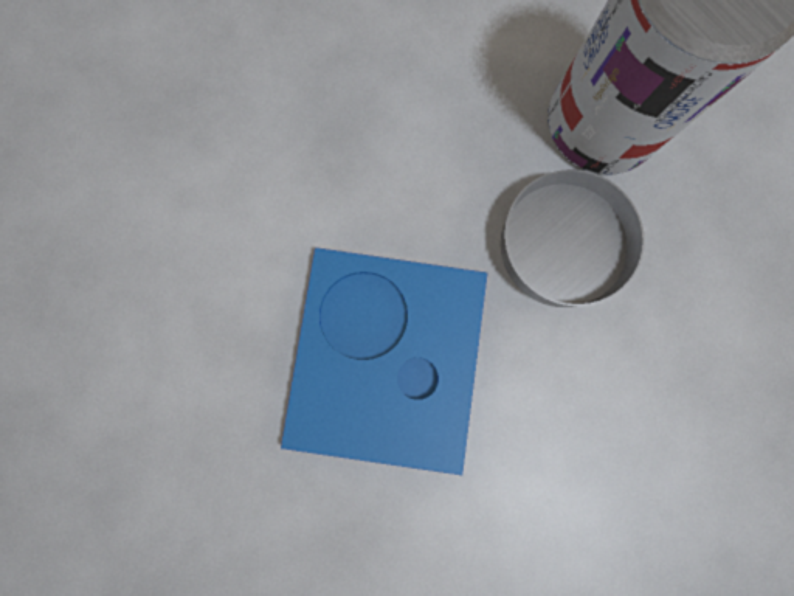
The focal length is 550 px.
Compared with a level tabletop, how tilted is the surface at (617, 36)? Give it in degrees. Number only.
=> 90
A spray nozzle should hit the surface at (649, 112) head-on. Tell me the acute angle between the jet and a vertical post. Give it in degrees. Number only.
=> 90
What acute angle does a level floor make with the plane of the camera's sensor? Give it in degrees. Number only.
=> 8
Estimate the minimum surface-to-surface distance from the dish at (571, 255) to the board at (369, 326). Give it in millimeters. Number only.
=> 11
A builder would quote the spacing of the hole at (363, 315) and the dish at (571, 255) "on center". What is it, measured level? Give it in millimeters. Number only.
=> 118
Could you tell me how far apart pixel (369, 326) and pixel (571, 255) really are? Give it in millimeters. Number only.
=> 118
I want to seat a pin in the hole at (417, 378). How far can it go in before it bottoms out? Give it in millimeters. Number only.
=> 7
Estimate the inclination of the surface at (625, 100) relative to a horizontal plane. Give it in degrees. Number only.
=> 90
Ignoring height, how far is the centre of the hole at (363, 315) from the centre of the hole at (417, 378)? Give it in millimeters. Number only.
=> 44
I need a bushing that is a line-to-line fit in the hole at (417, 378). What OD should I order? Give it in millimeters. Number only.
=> 22
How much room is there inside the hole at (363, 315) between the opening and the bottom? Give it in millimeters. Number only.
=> 5
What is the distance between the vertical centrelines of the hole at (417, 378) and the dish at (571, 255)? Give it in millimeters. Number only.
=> 111
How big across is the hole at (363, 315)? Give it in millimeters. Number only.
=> 48
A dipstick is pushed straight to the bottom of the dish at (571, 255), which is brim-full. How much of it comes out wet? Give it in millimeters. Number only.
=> 16
